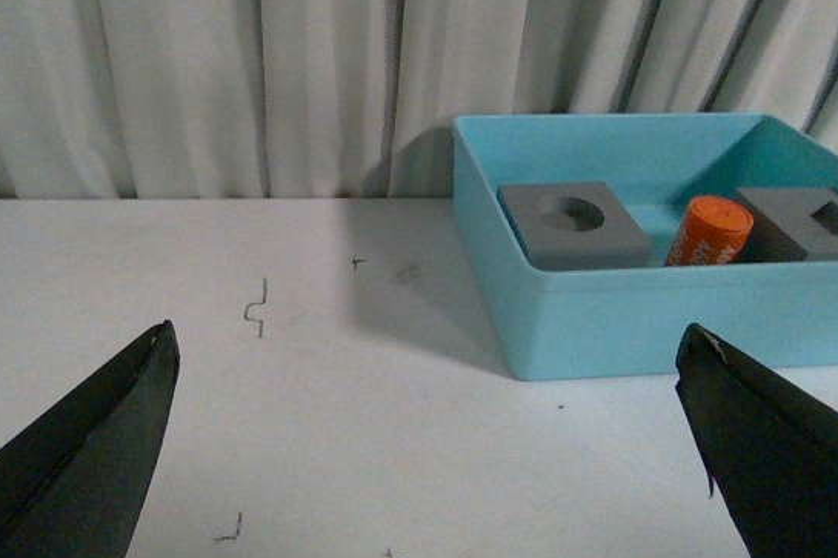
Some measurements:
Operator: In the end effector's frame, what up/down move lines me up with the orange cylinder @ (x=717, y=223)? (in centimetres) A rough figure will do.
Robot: 16 centimetres down
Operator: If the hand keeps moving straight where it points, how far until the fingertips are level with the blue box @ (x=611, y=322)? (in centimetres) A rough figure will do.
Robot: about 23 centimetres
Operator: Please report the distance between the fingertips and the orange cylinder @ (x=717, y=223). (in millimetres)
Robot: about 418 millimetres
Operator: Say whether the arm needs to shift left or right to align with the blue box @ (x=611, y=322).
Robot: right
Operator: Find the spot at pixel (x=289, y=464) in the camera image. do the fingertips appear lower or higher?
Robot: higher
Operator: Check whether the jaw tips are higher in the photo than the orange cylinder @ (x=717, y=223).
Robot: no
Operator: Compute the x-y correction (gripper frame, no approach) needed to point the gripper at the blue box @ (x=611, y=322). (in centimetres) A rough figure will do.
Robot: 15 centimetres right / 20 centimetres down
